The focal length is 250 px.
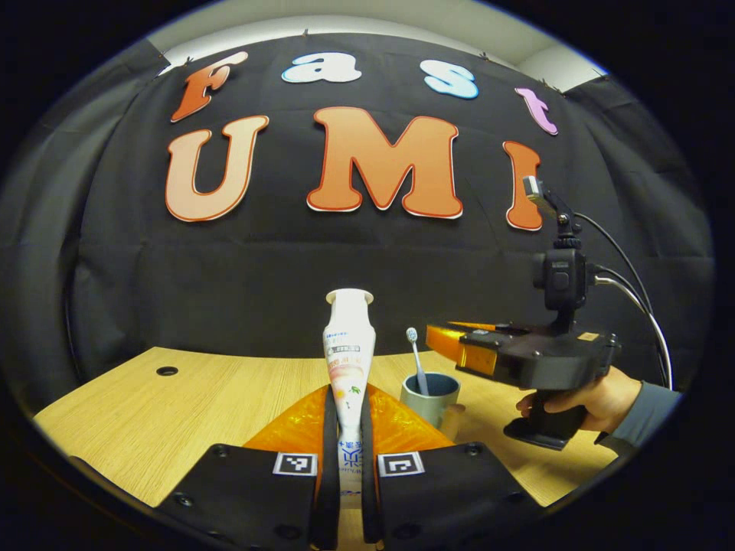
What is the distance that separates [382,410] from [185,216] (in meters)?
0.675

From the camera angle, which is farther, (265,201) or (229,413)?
(265,201)

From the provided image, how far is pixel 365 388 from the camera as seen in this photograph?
12.0cm

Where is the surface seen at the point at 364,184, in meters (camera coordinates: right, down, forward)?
(-0.005, -0.253, 0.552)

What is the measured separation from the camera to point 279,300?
57.2 centimetres

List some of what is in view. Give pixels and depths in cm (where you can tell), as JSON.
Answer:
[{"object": "grey sleeve", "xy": [647, 405]}, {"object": "counter", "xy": [203, 402], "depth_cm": 32.0}, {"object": "cup", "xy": [432, 396]}, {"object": "toothpaste", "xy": [348, 344], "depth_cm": 13.2}, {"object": "wooden handle", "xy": [452, 420]}]

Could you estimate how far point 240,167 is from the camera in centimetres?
49.4

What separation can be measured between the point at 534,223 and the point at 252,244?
857mm

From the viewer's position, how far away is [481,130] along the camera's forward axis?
0.564 meters

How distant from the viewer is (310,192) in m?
0.536

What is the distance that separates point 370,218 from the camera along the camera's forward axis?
57.5 centimetres

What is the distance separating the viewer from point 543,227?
666mm

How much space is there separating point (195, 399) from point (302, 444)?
1.452 feet

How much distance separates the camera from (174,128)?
0.437 metres

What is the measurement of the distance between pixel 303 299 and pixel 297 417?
0.507m

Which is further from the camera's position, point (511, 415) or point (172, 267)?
point (172, 267)

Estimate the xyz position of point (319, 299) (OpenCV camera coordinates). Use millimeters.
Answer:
(-118, 68, 589)

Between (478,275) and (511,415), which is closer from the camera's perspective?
(511,415)
